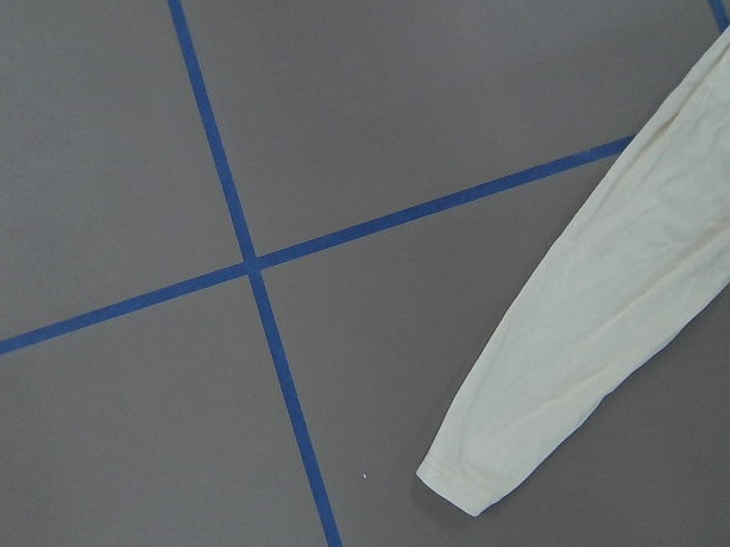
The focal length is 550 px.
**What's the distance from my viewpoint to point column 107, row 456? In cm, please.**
It's about 41cm away.

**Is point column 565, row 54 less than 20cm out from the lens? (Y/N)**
N

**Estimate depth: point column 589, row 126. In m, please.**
It's 0.42m away.

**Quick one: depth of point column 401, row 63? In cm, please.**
I'd say 43cm.

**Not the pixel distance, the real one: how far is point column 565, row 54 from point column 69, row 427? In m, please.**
It's about 0.47m.

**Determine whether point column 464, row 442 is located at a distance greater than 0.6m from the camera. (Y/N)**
N

